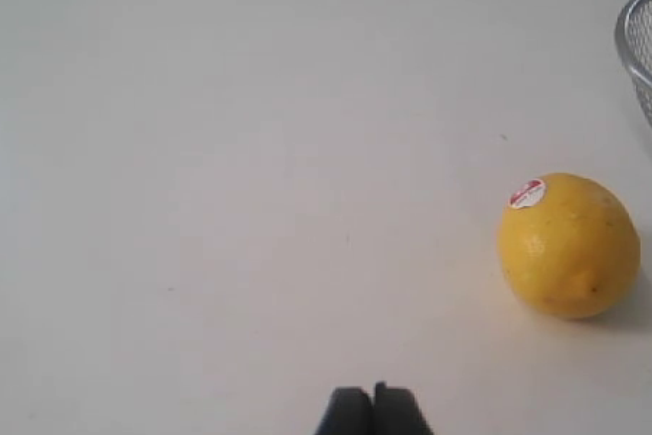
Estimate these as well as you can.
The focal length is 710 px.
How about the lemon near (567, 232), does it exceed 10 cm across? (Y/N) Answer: N
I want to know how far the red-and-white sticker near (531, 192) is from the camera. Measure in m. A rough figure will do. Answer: The camera sees the red-and-white sticker near (531, 192) at a depth of 0.29 m.
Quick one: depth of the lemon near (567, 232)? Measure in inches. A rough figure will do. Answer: Looking through the camera, the lemon near (567, 232) is about 11 in away.
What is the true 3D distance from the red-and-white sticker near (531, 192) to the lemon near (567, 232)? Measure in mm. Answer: Measured in 3D, the distance from the red-and-white sticker near (531, 192) to the lemon near (567, 232) is 27 mm.
